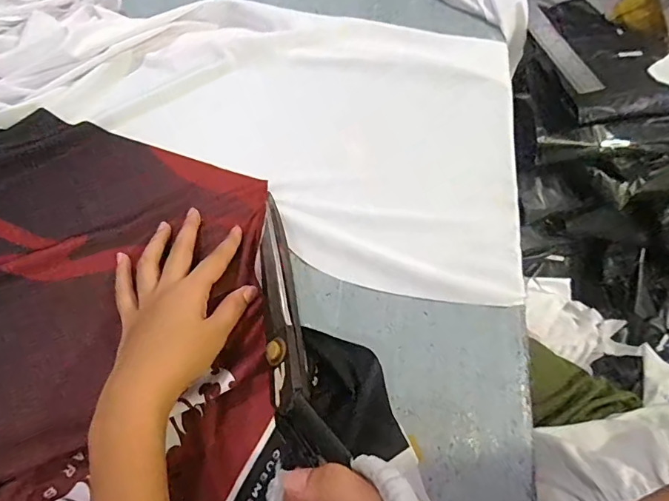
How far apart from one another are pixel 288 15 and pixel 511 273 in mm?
333

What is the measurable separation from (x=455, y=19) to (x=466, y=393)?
396 mm

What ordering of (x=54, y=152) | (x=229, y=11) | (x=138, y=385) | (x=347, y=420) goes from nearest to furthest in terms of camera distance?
(x=138, y=385) < (x=347, y=420) < (x=54, y=152) < (x=229, y=11)

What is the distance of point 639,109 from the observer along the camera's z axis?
853 mm

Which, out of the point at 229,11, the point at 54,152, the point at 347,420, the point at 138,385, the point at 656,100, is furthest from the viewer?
the point at 656,100

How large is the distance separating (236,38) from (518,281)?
1.154ft

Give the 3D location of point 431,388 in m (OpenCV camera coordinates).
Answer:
(0.066, 0.097, 0.334)

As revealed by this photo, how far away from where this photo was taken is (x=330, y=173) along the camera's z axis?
0.407 metres

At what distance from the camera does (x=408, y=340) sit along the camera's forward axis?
346 millimetres

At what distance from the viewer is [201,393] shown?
0.968ft

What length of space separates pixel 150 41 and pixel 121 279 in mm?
265

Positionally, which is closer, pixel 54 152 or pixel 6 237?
pixel 6 237

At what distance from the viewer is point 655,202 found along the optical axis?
1001mm

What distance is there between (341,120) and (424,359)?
0.736 ft

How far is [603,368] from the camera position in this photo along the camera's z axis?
973 millimetres

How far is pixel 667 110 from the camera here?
2.940 feet

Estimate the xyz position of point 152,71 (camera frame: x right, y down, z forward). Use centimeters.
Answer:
(-18.4, -18.1, 43.0)

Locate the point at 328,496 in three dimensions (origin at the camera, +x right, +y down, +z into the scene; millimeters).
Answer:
(-4, 114, 214)

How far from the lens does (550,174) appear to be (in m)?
0.945

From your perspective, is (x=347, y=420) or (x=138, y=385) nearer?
(x=138, y=385)

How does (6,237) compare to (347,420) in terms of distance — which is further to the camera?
(6,237)

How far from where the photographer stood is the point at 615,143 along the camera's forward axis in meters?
0.880

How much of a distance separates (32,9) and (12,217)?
8.78 inches
